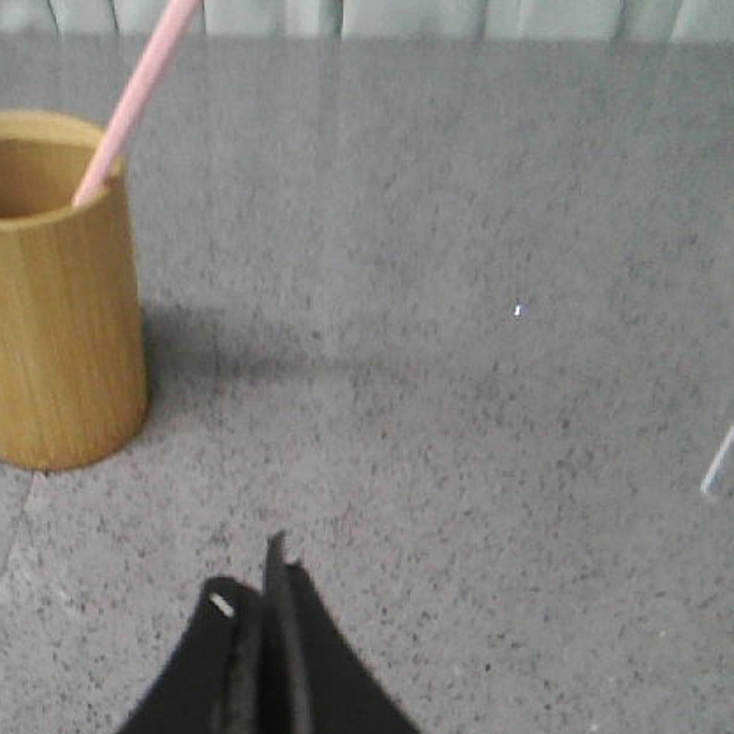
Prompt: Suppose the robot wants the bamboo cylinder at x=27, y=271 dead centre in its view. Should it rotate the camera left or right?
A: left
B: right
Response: A

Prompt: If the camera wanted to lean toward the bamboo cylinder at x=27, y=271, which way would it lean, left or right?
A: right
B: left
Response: B

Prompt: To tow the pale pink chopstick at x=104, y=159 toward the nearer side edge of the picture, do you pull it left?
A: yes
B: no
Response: A

